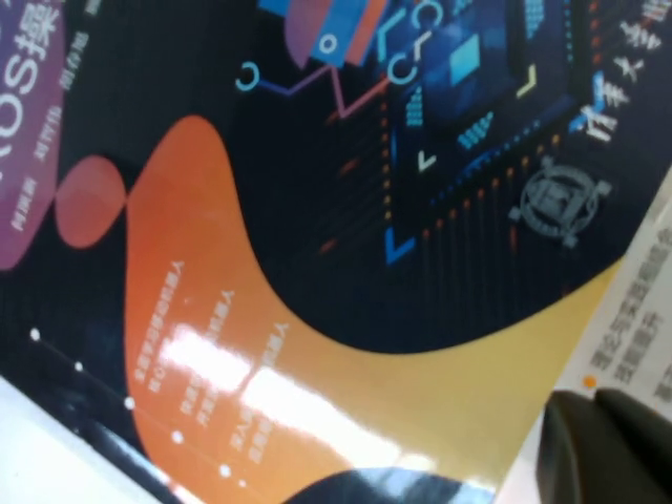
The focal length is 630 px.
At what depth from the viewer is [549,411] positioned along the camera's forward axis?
0.114 meters

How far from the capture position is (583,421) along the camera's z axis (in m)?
0.101
